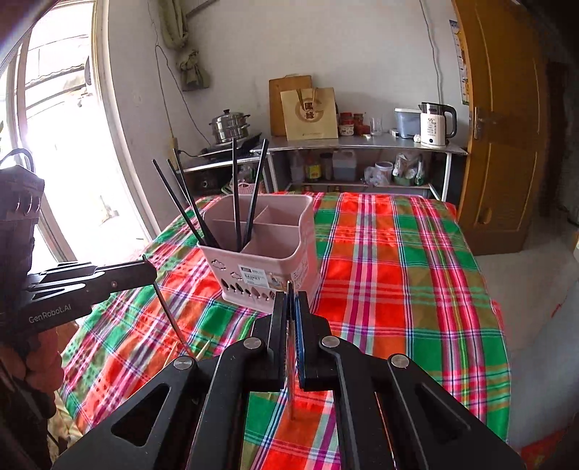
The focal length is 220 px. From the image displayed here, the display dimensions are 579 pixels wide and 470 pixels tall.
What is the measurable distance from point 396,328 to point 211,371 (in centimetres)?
25.6

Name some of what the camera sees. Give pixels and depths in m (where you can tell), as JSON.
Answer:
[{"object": "window", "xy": [54, 144]}, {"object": "pink divided basket", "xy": [266, 258], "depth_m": 0.244}, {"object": "thin metal chopstick", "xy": [170, 319]}]

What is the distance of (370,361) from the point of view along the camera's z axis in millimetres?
69

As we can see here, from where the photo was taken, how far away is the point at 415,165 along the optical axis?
48.27 inches

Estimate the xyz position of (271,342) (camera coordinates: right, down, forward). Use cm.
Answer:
(-0.6, 3.9, 8.2)

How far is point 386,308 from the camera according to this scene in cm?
27.9

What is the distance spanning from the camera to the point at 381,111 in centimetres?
120.7

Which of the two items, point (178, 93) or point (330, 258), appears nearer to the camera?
point (330, 258)

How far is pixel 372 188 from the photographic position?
4.581 feet

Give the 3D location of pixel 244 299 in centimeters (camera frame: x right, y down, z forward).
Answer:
(-6.5, 8.5, 32.4)

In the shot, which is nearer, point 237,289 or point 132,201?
point 237,289

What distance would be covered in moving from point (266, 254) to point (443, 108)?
3.722 feet

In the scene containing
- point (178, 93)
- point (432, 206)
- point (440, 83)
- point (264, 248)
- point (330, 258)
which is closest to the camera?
point (264, 248)

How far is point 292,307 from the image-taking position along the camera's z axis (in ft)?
0.37

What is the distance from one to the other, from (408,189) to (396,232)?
3.683 feet

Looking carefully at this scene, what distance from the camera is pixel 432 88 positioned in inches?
38.42

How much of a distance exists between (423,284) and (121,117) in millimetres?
1587

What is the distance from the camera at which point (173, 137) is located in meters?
1.31
